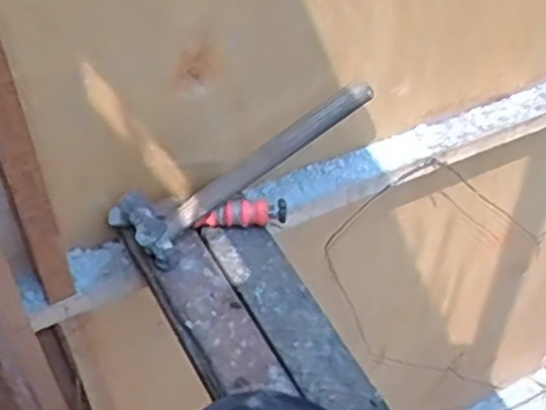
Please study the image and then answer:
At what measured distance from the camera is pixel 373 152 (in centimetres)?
102.4

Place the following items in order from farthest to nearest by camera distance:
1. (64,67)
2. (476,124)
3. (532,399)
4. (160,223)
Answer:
(532,399)
(476,124)
(160,223)
(64,67)

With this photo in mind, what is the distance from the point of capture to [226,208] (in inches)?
33.62

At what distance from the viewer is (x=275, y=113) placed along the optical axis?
87.5 centimetres

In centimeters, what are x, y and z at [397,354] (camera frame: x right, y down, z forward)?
(24.8, 30.0, 146.0)

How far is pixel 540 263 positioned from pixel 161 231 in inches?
41.25

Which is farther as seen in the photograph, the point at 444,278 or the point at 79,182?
the point at 444,278

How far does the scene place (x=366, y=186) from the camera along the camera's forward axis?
100.9 cm

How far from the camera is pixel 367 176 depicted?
1005mm

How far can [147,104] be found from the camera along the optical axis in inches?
32.74

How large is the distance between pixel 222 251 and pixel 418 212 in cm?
47.2

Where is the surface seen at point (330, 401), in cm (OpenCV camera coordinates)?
(5.7, 19.6, 73.0)

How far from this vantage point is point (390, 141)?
3.359 ft

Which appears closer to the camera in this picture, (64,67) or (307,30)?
(64,67)

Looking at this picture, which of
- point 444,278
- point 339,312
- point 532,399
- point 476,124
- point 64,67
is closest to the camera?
point 64,67

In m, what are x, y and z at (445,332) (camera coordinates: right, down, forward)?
(0.377, 0.279, 1.591)

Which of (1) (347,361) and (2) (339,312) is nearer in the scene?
(1) (347,361)

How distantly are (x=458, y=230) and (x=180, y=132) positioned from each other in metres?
0.691

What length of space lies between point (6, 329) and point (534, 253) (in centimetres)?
111.0

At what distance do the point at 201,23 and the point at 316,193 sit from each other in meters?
0.303

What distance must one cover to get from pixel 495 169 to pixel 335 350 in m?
0.542

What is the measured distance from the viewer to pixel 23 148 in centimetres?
69.0

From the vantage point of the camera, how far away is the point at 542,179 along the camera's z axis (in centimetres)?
130.2
